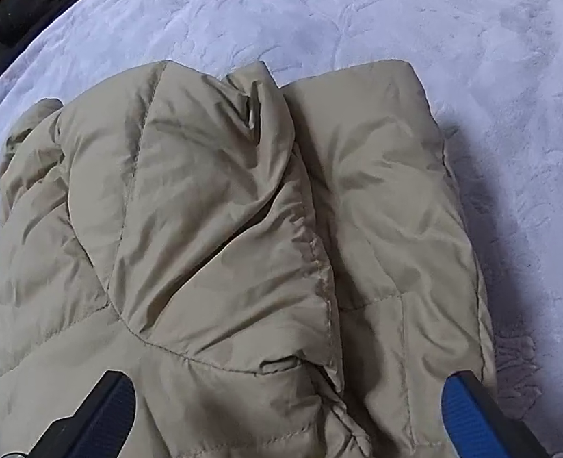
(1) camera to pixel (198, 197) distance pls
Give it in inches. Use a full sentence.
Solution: Looking through the camera, pixel (198, 197) is about 6.4 in away.
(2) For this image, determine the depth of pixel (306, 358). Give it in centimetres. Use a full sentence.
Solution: Pixel (306, 358) appears at a camera distance of 13.8 cm.
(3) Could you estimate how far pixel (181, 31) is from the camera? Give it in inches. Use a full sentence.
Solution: The camera sees pixel (181, 31) at a depth of 14.8 in.
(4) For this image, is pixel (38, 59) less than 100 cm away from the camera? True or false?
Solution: True.
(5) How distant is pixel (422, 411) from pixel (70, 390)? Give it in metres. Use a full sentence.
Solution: As the crow flies, pixel (70, 390) to pixel (422, 411) is 0.147 m.
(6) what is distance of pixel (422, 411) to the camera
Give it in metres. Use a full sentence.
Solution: Pixel (422, 411) lies at roughly 0.134 m from the camera.
